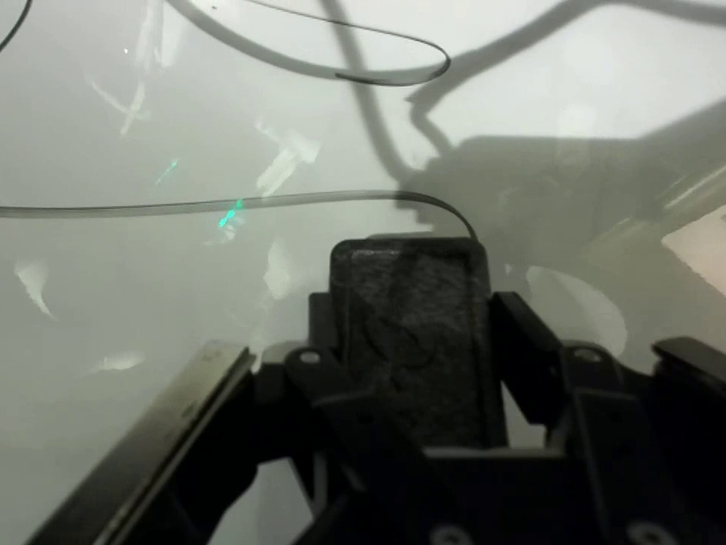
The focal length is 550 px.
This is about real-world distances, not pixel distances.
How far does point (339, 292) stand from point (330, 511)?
0.092 meters

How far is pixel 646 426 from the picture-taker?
9.9 centimetres

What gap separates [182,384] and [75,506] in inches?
1.30

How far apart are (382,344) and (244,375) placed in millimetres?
57

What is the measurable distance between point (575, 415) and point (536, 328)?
0.047 metres

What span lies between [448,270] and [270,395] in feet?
0.259

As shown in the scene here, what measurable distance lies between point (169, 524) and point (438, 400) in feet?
0.294

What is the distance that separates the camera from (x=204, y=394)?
0.105 m

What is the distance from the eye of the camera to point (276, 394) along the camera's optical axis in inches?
4.58

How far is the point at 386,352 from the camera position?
0.161 metres

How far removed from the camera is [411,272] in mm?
174

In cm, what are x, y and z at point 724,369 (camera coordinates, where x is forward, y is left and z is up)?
(12.3, -7.6, -2.0)

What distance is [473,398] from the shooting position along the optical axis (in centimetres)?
15.4

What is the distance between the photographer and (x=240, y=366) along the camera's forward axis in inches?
4.54

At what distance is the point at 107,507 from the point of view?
0.078 meters

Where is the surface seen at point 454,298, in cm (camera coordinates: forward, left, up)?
(17.0, -2.7, -0.8)

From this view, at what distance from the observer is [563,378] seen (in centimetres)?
12.2

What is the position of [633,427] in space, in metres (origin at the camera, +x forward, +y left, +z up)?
(0.098, -0.046, -0.026)
